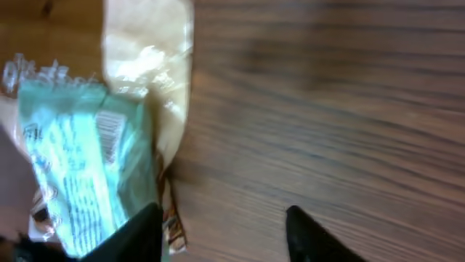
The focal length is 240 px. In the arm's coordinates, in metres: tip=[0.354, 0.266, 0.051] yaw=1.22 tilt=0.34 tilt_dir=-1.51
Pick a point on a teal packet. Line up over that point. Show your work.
Teal packet: pixel (86, 126)
Going straight down, the gripper lands at: (259, 140)
Offset right in the picture ≈ -0.080 m
Offset up in the picture ≈ 0.020 m
Picture right, in the arm's axes = (cos(yaw), sin(yaw)) = (cos(1.22), sin(1.22)) = (0.344, 0.939)
Picture up, in the arm's axes = (-sin(yaw), cos(yaw)) = (-0.939, 0.344)
Move = offset right × picture right + offset up × picture up = -0.080 × (0.344, 0.939) + 0.020 × (-0.939, 0.344) = (-0.046, -0.068) m
Goal = tip + move = (0.354, 0.266) + (-0.046, -0.068) = (0.308, 0.198) m
Length of the move = √((-0.046)² + (-0.068)²) = 0.082 m
Lined up before the move (within 0.02 m)? 0.082 ≥ 0.02, so no
